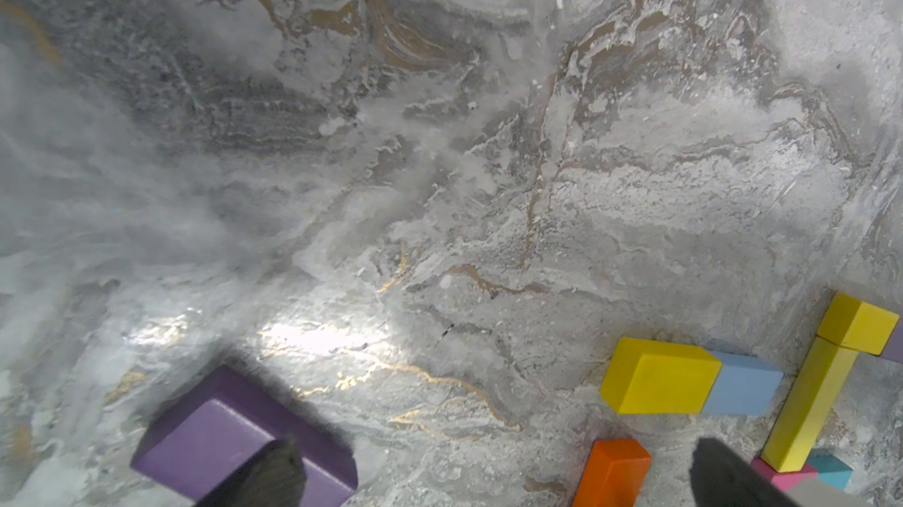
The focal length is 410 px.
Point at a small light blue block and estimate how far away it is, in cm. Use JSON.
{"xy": [750, 377], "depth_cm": 22.6}
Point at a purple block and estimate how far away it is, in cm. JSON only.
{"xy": [219, 424], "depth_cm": 12.0}
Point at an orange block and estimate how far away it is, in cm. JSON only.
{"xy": [618, 462], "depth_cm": 20.6}
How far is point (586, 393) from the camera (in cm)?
20.0
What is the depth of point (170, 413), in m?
0.124
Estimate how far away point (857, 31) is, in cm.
20.8
